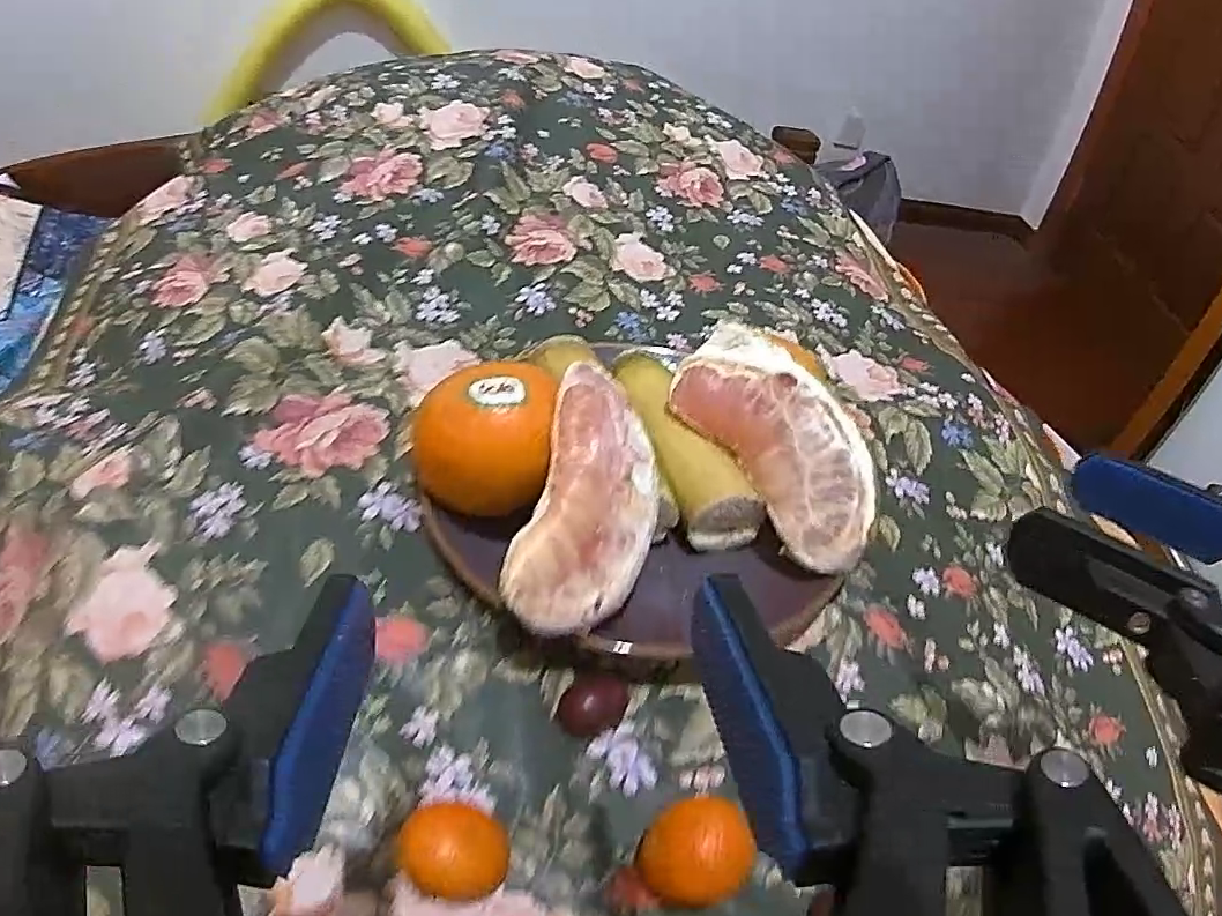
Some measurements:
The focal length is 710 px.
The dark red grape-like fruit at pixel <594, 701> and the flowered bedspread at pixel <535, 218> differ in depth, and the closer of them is the dark red grape-like fruit.
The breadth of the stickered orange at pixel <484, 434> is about 54 mm.
